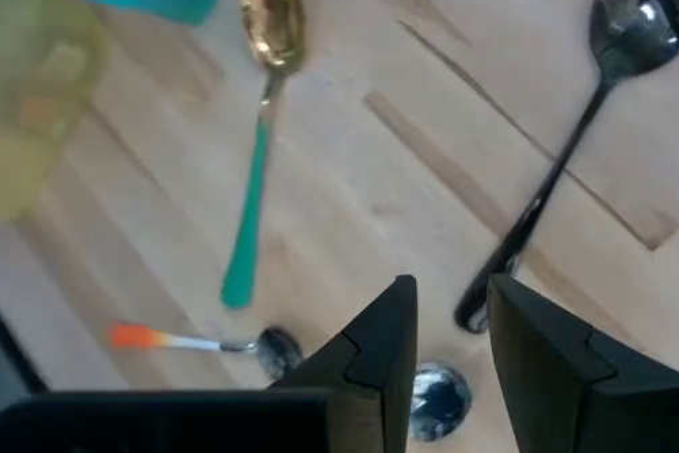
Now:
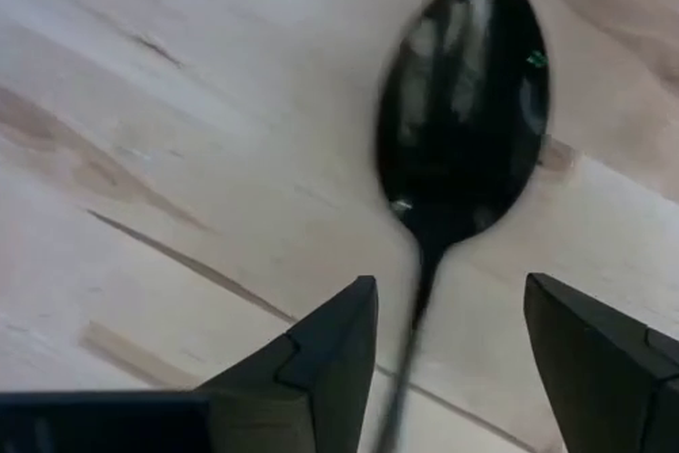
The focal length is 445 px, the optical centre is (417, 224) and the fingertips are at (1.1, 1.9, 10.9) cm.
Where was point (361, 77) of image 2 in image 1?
out of view
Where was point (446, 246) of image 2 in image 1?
[616, 80]
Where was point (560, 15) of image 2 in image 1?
out of view
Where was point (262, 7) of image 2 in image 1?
out of view
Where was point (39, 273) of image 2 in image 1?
[356, 55]
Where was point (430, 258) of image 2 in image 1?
[602, 88]
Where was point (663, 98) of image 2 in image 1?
out of view
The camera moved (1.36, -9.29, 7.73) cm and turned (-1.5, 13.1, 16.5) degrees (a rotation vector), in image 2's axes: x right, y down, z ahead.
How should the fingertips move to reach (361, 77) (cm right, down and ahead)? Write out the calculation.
Match in image 1: out of view, so can't triangulate
Estimated depth ≈ 12.7 cm
Right of the camera = (x - centre x) * depth / focal length = (361 - 417) * 12.7 / 445 = -1.6 cm
Down from the camera = (y - centre y) * depth / focal length = (77 - 224) * 12.7 / 445 = -4.2 cm
From the fingertips = (right, down, depth) - fingertips = (-1.6, -4.2, 12.7) - (1.1, 1.9, 10.9) = (-2.7, -6.1, 1.8) cm
Between the fingers? no
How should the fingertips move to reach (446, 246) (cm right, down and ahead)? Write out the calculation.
Match in image 1: (616, 80)
Lens distortion: small
Without the rotation = (616, 80) rotated by (1.5, -13.1, -16.5) degrees = (459, 42)
Shift in y = 42 - 246 = -204 px
Pixels from centre = 42 - 224 = -182 px
Depth = (focal length * move down - pixels from centre * move ahead) / shift = (445 * (-9.29) - (-182) * 7.73) / (-204) = (-4134.05 - (-1406.86)) / (-204) = -2727.19 / (-204) = 13.4 cm
Right of the camera = (x - centre x) * depth / focal length = (446 - 417) * 13.4 / 445 = 0.9 cm
Down from the camera = (y - centre y) * depth / focal length = (246 - 224) * 13.4 / 445 = 0.7 cm
From the fingertips = (right, down, depth) - fingertips = (0.9, 0.7, 13.4) - (1.1, 1.9, 10.9) = (-0.2, -1.2, 2.5) cm
Between the fingers? no
